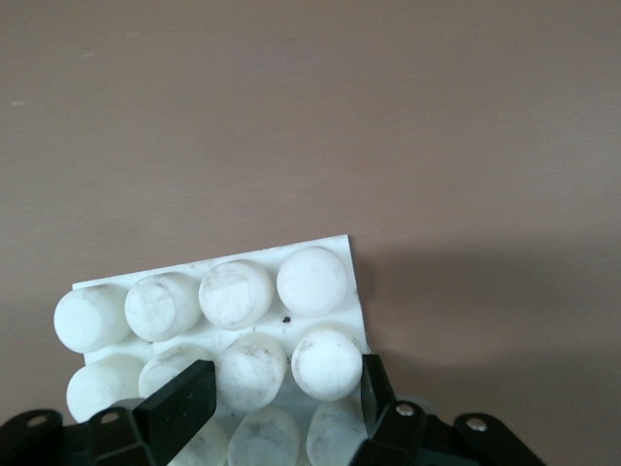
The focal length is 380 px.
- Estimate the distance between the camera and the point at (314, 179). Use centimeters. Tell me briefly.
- Close to 16.5 cm.
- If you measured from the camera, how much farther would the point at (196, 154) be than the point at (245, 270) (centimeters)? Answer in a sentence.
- The point at (196, 154) sits 2.5 cm further back.
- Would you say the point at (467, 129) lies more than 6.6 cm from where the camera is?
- yes
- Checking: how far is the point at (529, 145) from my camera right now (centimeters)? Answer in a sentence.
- I'd estimate 15.5 cm.
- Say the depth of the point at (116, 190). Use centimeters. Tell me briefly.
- 17.6 cm from the camera.
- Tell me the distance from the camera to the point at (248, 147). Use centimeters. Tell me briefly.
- 16.9 cm from the camera.
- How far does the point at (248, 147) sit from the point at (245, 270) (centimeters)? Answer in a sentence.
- It's about 5.8 cm.
